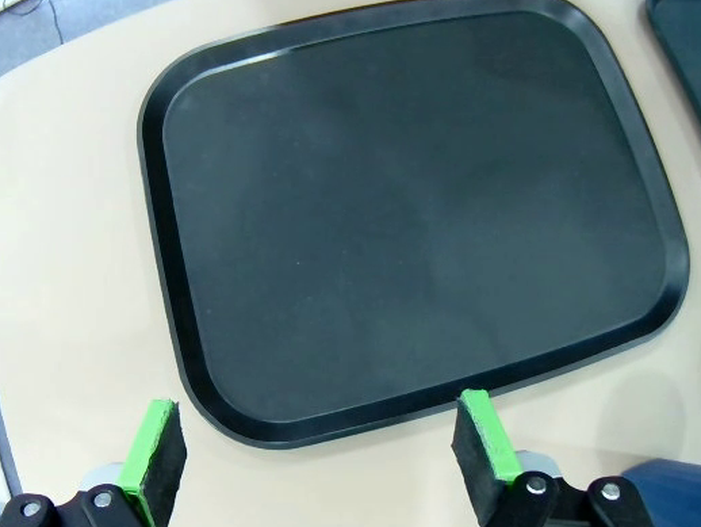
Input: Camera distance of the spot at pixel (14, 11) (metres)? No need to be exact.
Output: About 1.34 m from the camera.
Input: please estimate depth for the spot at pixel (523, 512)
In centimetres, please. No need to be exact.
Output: Approximately 9 cm.
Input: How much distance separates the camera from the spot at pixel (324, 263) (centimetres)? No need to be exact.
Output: About 29 cm from the camera.
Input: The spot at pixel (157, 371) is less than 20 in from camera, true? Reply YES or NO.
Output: YES
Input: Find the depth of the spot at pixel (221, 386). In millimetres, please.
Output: It's roughly 282 mm from the lens.
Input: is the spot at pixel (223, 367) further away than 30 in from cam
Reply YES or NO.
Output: NO
